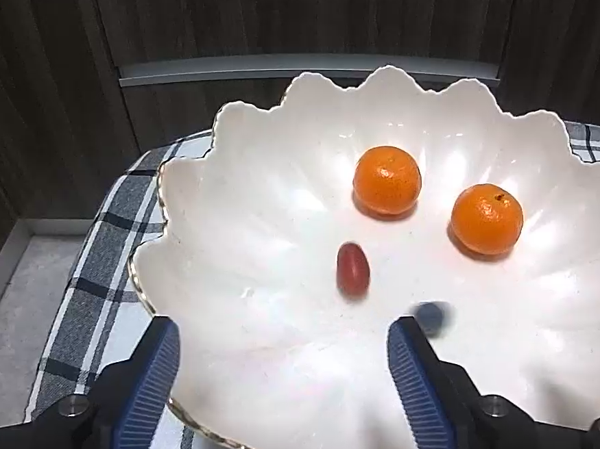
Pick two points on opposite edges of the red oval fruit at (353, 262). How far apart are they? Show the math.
Real size ≈ 3.3 cm
Edge pixels: (353, 242), (353, 300)
Size in pixels = 300 − 242 = 58 px
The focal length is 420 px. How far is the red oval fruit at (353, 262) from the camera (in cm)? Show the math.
Distance = focal length × real size ÷ size in pixels = 420 × 3.3 ÷ 58 = 23.9 cm
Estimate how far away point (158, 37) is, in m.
0.555
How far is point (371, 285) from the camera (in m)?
0.235
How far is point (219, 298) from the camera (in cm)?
21.0
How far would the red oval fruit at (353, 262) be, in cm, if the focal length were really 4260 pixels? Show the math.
Distance = focal length × real size ÷ size in pixels = 4260 × 3.3 ÷ 58 = 242.4 cm
